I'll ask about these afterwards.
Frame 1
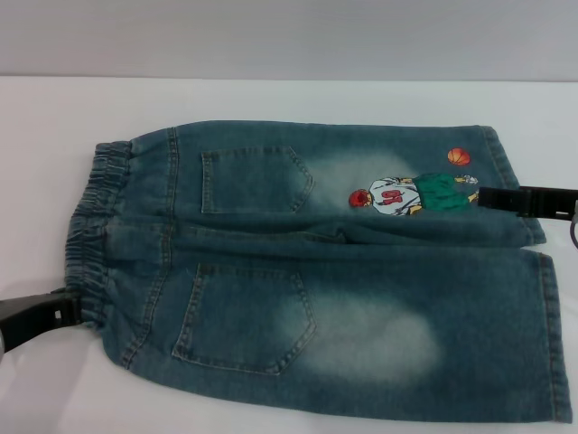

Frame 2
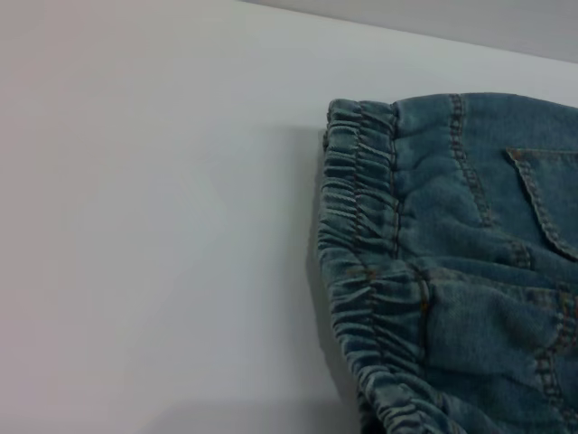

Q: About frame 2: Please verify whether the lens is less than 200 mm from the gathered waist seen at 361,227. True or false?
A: False.
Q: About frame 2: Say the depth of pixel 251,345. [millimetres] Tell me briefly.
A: About 304 mm from the camera.
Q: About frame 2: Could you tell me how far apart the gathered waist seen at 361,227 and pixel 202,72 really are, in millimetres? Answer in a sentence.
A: The distance is about 165 mm.
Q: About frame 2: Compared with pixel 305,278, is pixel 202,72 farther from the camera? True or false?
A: True.
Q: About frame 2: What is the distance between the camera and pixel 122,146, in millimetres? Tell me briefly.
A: Approximately 355 mm.
